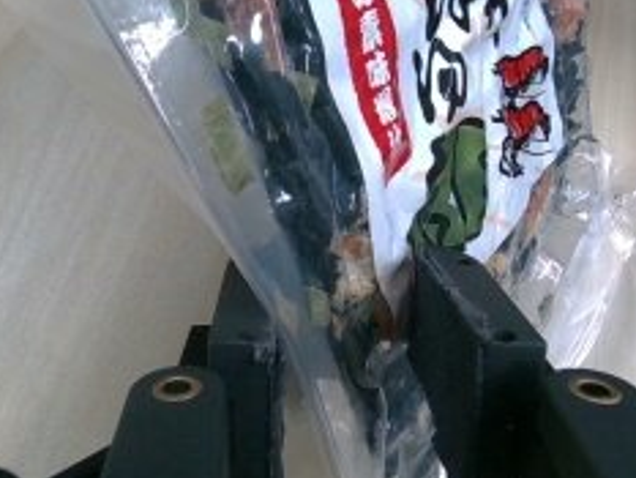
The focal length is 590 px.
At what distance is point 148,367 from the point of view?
149mm

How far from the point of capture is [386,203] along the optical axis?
3.89 inches

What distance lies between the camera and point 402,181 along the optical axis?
0.102 meters

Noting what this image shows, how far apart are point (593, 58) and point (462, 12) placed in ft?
0.551

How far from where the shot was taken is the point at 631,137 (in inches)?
9.22

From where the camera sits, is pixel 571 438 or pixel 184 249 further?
pixel 184 249

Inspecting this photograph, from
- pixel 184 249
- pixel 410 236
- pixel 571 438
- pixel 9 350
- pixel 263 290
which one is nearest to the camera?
pixel 571 438

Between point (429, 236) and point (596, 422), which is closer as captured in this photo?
point (596, 422)

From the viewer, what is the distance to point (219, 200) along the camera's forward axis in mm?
81

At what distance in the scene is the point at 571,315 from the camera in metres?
0.184

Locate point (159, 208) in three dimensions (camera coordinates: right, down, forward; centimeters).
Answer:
(-4.6, -0.9, 17.0)

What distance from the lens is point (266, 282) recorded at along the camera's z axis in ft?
0.284

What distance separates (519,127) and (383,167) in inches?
2.59

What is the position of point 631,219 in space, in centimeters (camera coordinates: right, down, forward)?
(10.8, -0.6, 20.7)

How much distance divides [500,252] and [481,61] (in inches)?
2.00

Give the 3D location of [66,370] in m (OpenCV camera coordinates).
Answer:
(-0.062, 0.032, 0.143)

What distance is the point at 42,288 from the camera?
5.95 inches

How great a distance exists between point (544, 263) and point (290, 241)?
0.121 meters

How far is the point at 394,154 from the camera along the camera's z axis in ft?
0.324

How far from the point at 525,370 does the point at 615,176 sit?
166mm

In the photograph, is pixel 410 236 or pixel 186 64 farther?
pixel 410 236

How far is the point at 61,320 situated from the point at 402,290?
0.299 ft

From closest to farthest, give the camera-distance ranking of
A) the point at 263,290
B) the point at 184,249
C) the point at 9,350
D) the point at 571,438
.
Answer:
1. the point at 571,438
2. the point at 263,290
3. the point at 9,350
4. the point at 184,249
